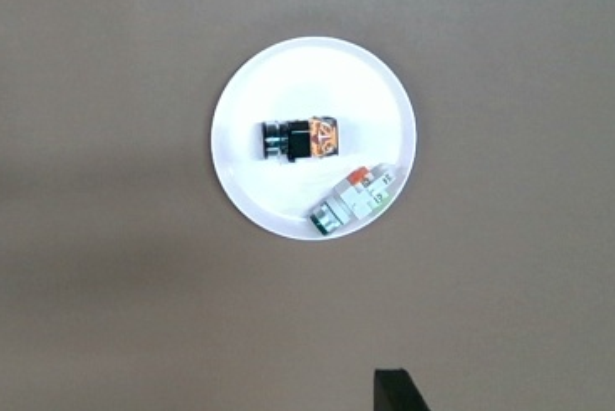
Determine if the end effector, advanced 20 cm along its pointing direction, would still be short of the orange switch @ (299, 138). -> yes
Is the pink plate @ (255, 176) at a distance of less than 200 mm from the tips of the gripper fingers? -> no
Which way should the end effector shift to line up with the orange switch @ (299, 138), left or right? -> right
